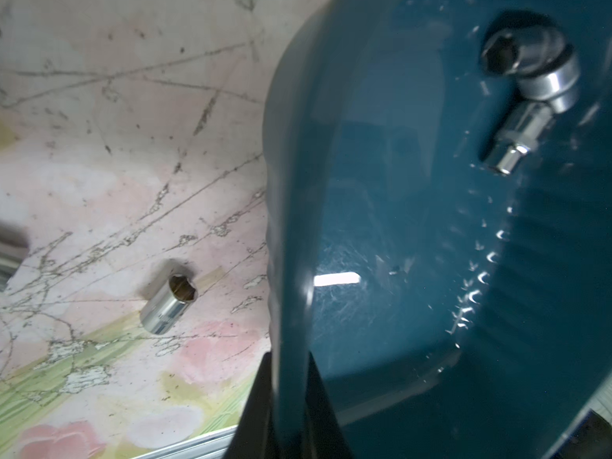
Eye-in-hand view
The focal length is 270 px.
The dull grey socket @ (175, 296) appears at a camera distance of 5 in.
